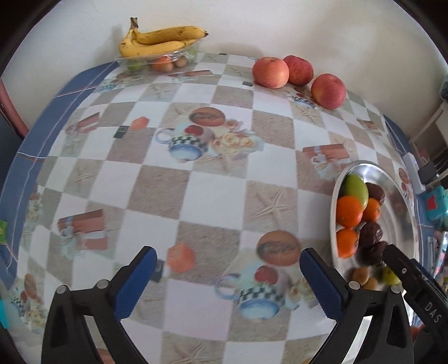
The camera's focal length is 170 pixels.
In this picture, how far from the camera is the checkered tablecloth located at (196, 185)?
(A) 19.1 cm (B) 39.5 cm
A
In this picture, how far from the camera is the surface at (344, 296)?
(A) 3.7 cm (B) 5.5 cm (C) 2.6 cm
B
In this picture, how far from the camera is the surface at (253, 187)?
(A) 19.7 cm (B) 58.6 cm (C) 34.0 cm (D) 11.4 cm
A
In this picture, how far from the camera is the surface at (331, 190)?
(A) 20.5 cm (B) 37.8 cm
A
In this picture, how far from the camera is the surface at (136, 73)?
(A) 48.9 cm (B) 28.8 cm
B
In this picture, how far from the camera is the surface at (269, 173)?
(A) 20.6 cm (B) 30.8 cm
A
